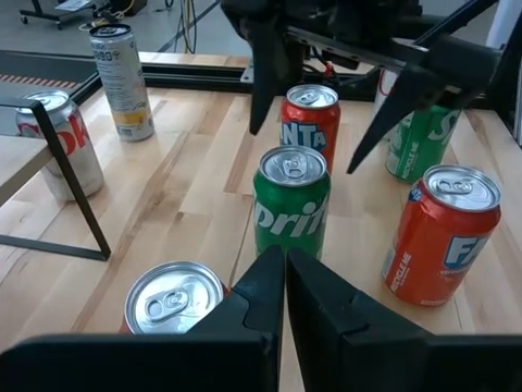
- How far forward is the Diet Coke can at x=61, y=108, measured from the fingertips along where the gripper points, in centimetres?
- around 28.7 centimetres
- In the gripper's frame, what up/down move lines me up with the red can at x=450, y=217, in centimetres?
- 4.3 centimetres down
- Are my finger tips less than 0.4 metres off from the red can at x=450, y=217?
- yes
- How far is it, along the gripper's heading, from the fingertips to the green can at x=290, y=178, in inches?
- around 6.5 inches
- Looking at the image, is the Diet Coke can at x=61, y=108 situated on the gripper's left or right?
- left
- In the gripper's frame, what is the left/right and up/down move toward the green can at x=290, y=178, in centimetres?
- 1.9 centimetres to the right; 2.3 centimetres down
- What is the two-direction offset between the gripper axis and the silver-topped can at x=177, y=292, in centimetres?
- 5.3 centimetres to the left; 6.3 centimetres down
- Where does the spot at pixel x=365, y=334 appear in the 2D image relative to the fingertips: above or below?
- below
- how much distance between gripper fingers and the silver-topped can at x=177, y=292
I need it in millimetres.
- around 110 millimetres
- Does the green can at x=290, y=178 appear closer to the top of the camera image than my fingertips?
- yes
